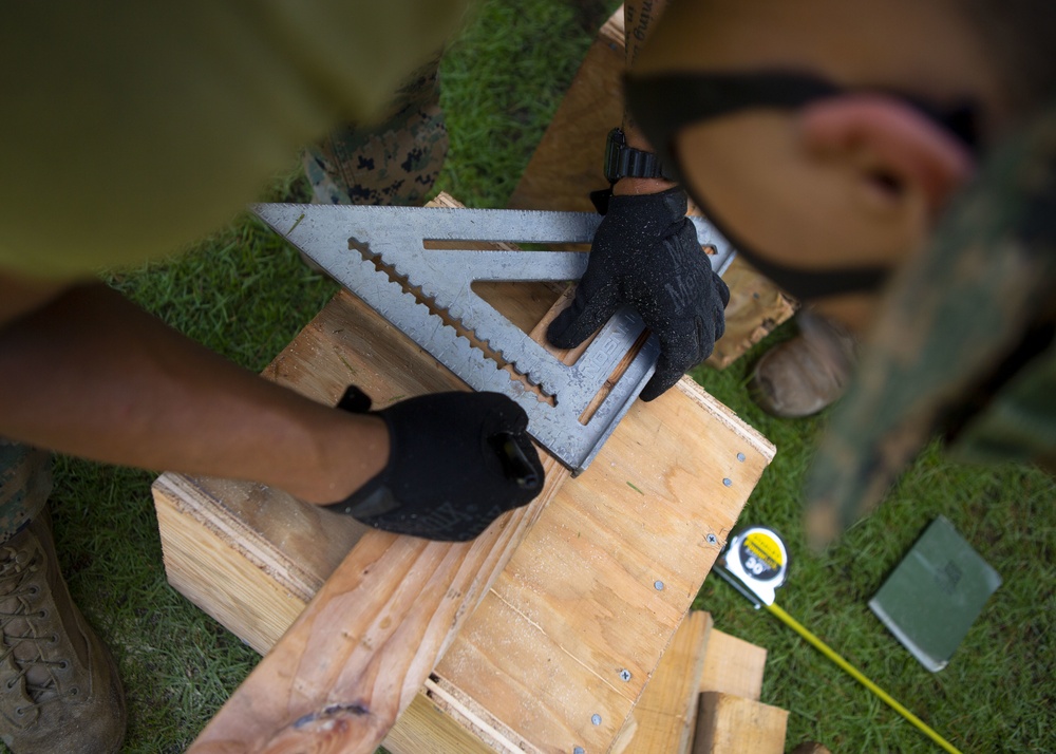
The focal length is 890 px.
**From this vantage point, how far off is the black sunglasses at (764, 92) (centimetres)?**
38.8

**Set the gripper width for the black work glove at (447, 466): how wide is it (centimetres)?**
9.5

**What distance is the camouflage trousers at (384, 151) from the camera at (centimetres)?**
86.2

